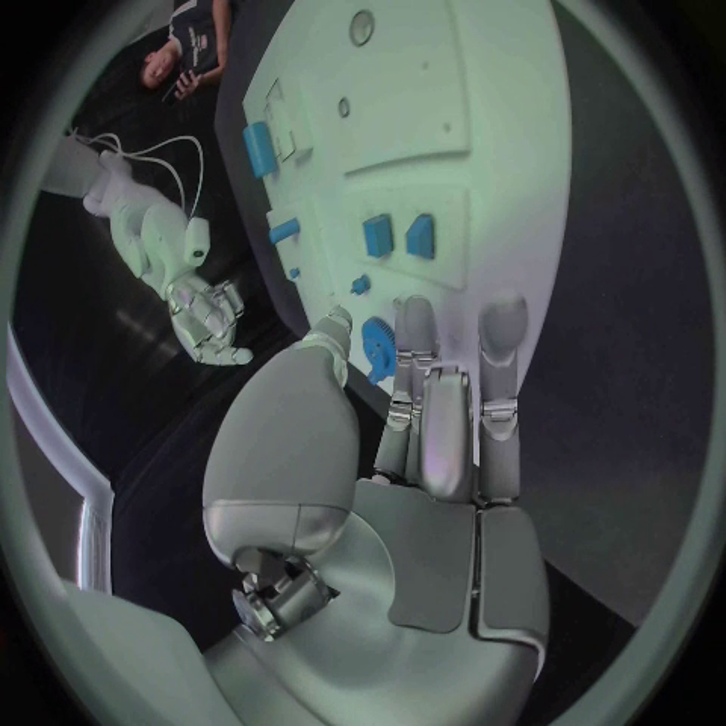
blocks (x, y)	(378, 236)
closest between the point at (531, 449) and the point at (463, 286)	point at (463, 286)
